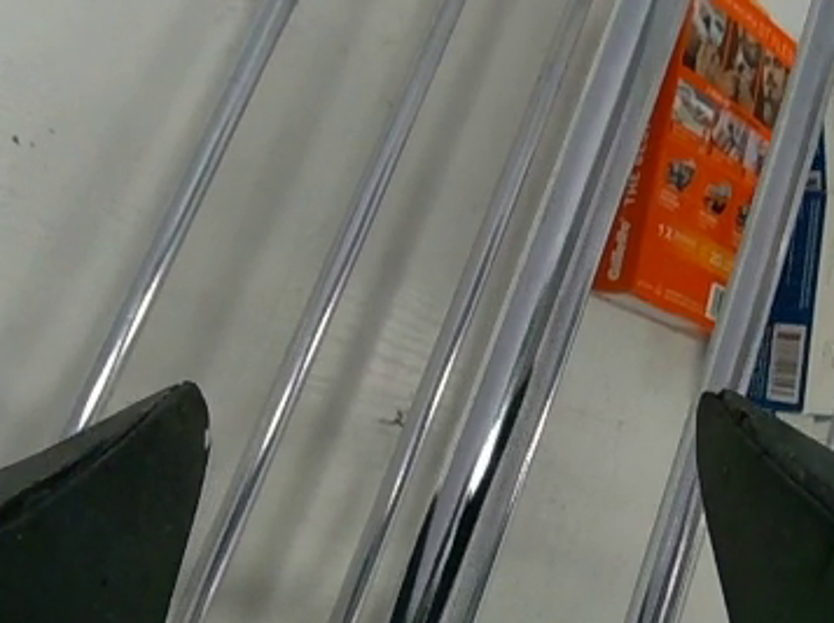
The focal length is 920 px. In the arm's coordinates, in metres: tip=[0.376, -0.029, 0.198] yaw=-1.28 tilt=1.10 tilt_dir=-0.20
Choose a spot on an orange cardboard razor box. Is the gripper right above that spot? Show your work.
Orange cardboard razor box: at (690, 190)
Going straight down, the gripper lands at: (83, 359)
Gap right in the image ≈ 0.273 m
Gap up in the image ≈ 0.075 m
Image right, in the arm's axes = (cos(yaw), sin(yaw)) = (cos(-1.28), sin(-1.28)) = (0.287, -0.958)
Image up, in the arm's axes = (-sin(yaw), cos(yaw)) = (0.958, 0.287)
Move = gap right × image right + gap up × image up = 0.273 × (0.287, -0.958) + 0.075 × (0.958, 0.287) = (0.150, -0.240) m
New position = tip + move = (0.376, -0.029) + (0.150, -0.240) = (0.526, -0.269) m
Length of the move = √(0.150² + (-0.240)²) = 0.283 m
Lined up (within 0.02 m)? 0.283 ≥ 0.02, so no
